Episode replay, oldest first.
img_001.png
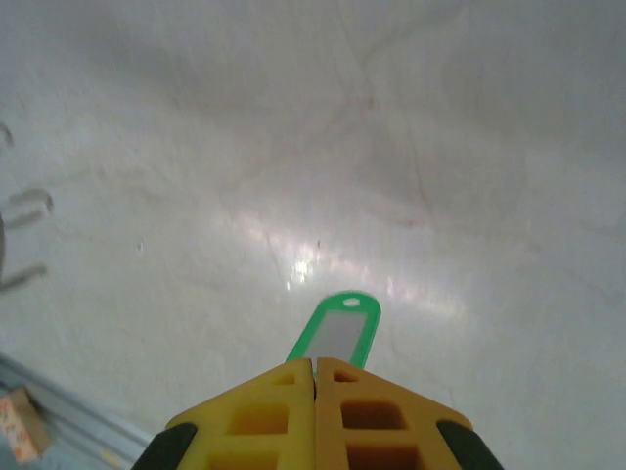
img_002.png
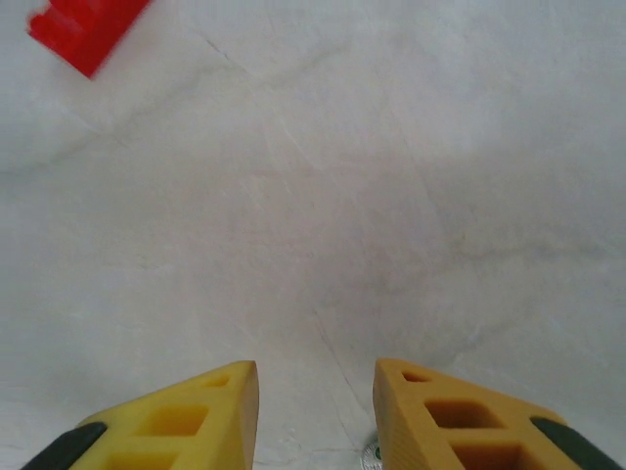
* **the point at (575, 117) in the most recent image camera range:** 15.5cm.
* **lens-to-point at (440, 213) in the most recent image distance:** 15.7cm.
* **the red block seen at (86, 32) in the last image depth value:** 19.0cm.
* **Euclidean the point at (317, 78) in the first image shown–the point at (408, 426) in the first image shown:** 14.1cm.
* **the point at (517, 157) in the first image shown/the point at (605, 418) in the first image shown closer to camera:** The point at (517, 157) in the first image shown.
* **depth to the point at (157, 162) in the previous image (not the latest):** 20.6cm.
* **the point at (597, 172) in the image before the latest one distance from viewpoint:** 14.0cm.
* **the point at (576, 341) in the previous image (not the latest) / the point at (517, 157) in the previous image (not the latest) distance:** 8.4cm.
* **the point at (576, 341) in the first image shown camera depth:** 16.3cm.
